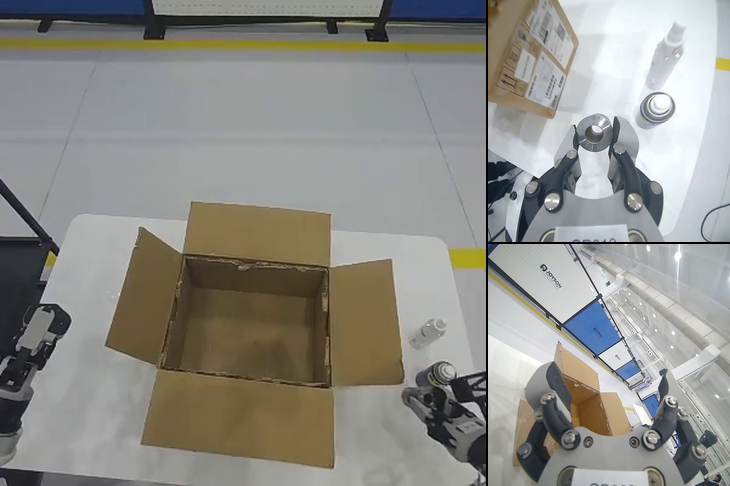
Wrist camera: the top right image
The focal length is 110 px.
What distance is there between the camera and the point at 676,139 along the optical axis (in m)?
0.240

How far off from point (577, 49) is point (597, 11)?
13.7 centimetres

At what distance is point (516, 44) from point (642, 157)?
0.303m

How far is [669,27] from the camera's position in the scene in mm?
276

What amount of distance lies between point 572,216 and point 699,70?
332 millimetres

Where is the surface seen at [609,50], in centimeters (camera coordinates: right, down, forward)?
(-0.1, -18.3, 29.3)

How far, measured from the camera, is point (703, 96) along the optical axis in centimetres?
24.3

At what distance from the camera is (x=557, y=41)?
0.761 feet

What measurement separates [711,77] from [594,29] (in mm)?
317

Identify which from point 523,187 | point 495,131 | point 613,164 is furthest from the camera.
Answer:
point 523,187

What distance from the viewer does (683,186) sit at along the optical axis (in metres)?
0.225

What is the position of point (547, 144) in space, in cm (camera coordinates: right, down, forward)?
(-17.2, 6.9, 28.8)

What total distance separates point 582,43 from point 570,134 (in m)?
0.317

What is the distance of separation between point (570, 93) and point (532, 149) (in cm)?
18.9

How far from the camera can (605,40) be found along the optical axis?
0.300 meters

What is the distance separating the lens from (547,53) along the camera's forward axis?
21.4cm

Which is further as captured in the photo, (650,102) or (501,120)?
(501,120)

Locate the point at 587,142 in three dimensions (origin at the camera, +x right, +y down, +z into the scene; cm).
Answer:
(-2.3, 2.4, 11.1)

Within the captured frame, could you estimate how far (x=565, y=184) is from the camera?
0.070m

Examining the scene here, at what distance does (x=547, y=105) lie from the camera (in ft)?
0.850

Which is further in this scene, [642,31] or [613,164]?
[642,31]

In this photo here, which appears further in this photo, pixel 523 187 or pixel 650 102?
pixel 523 187

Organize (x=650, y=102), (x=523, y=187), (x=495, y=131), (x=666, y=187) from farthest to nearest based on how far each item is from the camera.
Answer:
1. (x=523, y=187)
2. (x=495, y=131)
3. (x=666, y=187)
4. (x=650, y=102)
